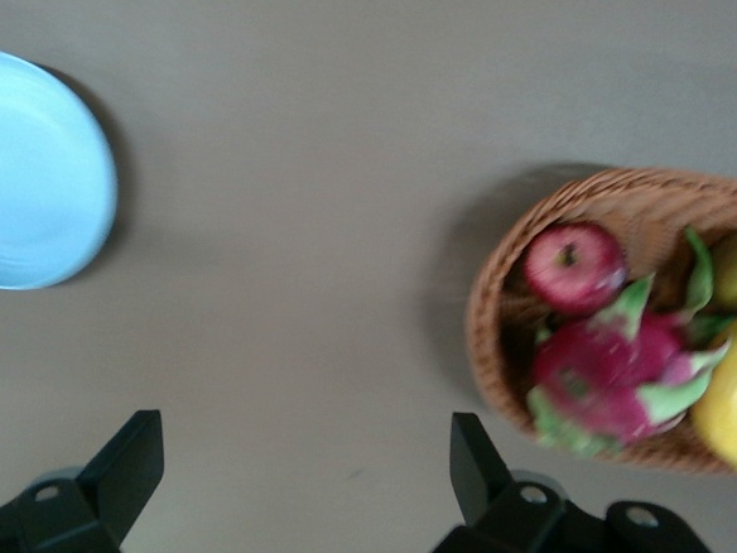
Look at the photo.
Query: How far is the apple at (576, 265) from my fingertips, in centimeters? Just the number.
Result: 27.3
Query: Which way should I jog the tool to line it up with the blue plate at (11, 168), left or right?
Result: left
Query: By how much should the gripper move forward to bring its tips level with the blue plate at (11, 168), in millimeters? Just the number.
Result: 264
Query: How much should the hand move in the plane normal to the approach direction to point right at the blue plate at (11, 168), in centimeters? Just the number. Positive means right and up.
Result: (-27.0, 11.4)
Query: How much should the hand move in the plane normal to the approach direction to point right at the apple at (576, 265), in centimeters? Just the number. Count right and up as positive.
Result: (18.5, 3.8)
